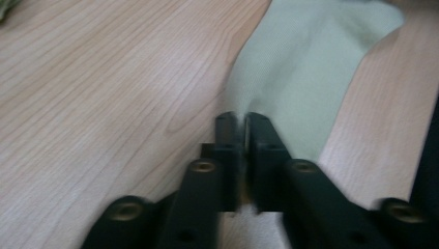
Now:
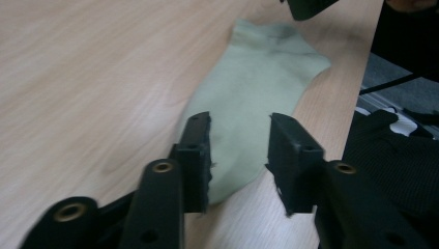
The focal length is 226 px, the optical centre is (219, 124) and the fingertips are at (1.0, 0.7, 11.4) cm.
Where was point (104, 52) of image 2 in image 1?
[156, 3]
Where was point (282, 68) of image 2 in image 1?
[339, 26]
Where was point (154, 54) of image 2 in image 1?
[210, 5]
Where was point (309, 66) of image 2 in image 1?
[374, 25]
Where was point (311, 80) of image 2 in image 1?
[374, 44]
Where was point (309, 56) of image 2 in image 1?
[377, 9]
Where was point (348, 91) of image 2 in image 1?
[420, 58]
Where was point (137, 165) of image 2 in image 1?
[200, 126]
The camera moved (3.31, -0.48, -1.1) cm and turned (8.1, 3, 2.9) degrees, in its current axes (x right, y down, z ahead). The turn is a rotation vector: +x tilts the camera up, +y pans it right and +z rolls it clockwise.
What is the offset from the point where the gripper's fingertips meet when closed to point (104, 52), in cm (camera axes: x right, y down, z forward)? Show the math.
In image 1: (156, 3)
Lens distortion: small
With the camera's turn undone = (156, 3) rotated by (-8.1, -3, -2.9) degrees = (142, 43)
Parallax in x = 142 - 104 = 38 px
Pixels from centre = 142 - 219 = -77 px
Depth = (focal length * move right - pixels from centre * move ahead) / parallax = (226 * 3.31 - (-77) * (-1.1)) / 38 = (748.06 - 84.7) / 38 = 663.36 / 38 = 17.5 cm
Right of the camera ~ -9.1 cm
Down from the camera ~ -5.6 cm
From the fingertips = (right, down, depth) - fingertips = (-9.1, -5.6, 17.5) - (1.0, 0.7, 11.4) = (-10.1, -6.3, 6.1) cm
If I closed now, would that point be between the fingertips? no
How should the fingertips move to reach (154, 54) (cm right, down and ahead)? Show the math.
In image 1: (210, 5)
Lens distortion: small
With the camera's turn undone = (210, 5) rotated by (-8.1, -3, -2.9) degrees = (194, 44)
Parallax in x = 194 - 154 = 40 px
Pixels from centre = 194 - 219 = -25 px
Depth = (focal length * move right - pixels from centre * move ahead) / parallax = (226 * 3.31 - (-25) * (-1.1)) / 40 = (748.06 - 27.5) / 40 = 720.56 / 40 = 18.0 cm
Right of the camera = (x - centre x) * depth / focal length = (154 - 219) * 18.0 / 226 = -5.2 cm
Down from the camera = (y - centre y) * depth / focal length = (54 - 124) * 18.0 / 226 = -5.6 cm
From the fingertips = (right, down, depth) - fingertips = (-5.2, -5.6, 18.0) - (1.0, 0.7, 11.4) = (-6.2, -6.3, 6.6) cm
If I closed now, would that point be between the fingertips? no
